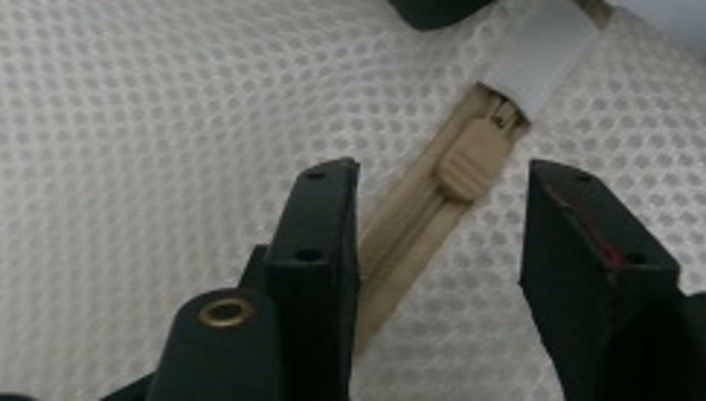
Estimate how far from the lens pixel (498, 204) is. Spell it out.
one hundred twenty-seven millimetres
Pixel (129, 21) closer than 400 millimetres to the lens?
yes
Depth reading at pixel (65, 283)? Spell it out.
one hundred thirty-nine millimetres
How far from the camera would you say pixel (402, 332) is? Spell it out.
one hundred twenty-three millimetres
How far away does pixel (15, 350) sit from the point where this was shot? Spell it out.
one hundred twenty-eight millimetres
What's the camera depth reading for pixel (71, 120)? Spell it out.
one hundred forty-five millimetres
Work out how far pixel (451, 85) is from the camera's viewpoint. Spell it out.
one hundred thirty-two millimetres
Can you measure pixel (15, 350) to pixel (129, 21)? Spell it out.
seventy-five millimetres
